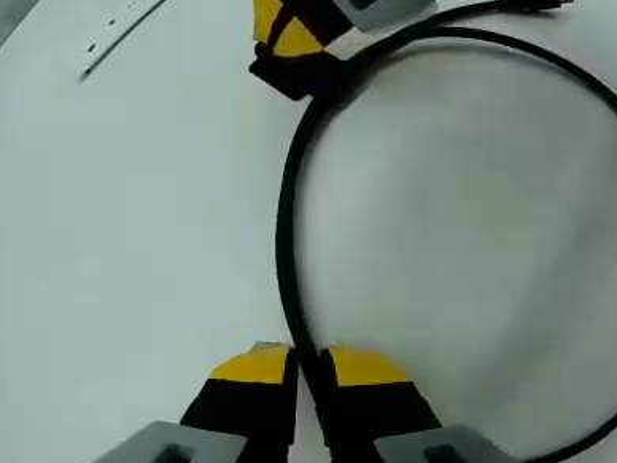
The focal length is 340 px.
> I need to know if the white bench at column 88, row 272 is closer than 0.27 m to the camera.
yes
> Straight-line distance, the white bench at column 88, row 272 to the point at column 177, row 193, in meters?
around 0.080 m
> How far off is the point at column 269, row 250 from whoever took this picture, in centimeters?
around 14.6 cm
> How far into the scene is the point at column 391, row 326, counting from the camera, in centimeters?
around 12.6 cm
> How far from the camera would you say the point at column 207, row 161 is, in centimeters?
around 16.8 cm
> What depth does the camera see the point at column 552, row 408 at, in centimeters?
around 9.7 cm
